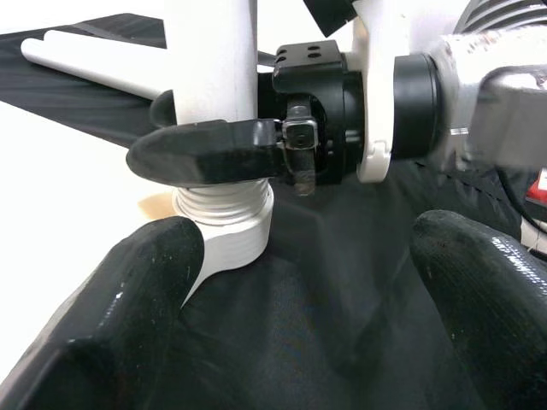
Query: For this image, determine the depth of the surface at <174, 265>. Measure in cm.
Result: approximately 7.9 centimeters
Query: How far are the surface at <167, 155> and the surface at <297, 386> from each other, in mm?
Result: approximately 101 millimeters
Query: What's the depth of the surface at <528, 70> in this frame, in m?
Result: approximately 0.114 meters
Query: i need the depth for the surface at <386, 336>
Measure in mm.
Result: approximately 152 millimeters
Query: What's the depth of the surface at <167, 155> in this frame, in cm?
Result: approximately 12.4 centimeters
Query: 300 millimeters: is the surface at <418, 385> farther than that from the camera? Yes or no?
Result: no
